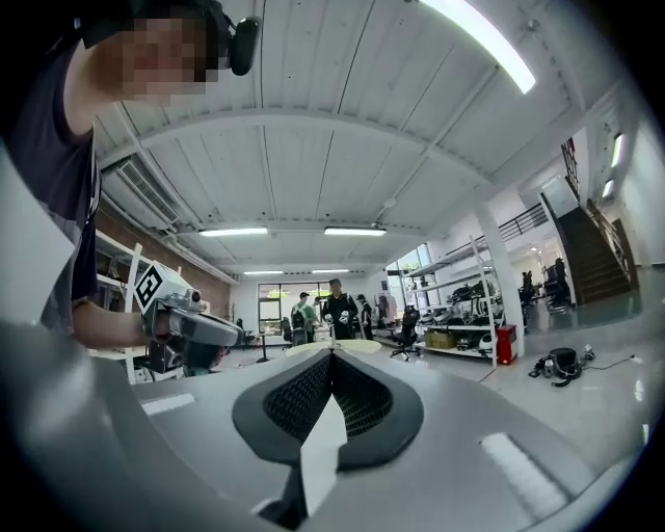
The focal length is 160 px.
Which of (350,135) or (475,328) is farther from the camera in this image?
(475,328)

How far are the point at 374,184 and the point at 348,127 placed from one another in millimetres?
1049

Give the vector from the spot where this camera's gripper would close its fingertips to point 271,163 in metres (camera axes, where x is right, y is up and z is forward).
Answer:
(-0.744, 1.369, 1.548)

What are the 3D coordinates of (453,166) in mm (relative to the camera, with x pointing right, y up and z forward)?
(1601, 1376, 1561)

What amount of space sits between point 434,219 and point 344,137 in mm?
2784

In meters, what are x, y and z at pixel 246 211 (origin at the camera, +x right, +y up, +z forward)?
(-1.477, 1.016, 2.425)

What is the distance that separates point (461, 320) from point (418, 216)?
2.19 metres

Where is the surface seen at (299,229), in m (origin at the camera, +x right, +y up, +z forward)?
(-0.617, 0.774, 2.865)

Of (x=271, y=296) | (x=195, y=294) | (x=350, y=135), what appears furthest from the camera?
(x=271, y=296)

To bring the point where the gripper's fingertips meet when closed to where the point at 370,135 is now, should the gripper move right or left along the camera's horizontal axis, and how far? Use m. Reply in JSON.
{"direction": "right", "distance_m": 0.395}

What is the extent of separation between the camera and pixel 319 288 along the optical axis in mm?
5788

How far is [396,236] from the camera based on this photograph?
3.80m

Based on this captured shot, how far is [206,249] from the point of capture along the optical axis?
11.259 feet

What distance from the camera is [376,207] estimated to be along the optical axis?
8.795 feet

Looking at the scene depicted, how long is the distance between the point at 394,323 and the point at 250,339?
5.59m

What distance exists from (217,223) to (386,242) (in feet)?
13.00

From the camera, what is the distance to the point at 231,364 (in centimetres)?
307.4

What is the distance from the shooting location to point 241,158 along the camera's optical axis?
4.889 feet

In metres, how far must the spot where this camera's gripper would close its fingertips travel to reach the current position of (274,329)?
5.89

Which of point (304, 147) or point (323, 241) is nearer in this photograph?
point (304, 147)

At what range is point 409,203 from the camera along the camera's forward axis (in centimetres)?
259.1

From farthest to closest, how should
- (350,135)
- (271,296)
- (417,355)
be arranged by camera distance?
(271,296), (417,355), (350,135)

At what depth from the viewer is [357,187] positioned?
220.2 cm

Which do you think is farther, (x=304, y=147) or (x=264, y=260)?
(x=264, y=260)

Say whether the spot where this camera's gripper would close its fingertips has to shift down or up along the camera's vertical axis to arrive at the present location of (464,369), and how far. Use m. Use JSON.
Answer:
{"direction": "down", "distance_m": 1.435}

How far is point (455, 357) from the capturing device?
7.294 feet

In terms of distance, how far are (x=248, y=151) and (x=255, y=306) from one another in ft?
16.31
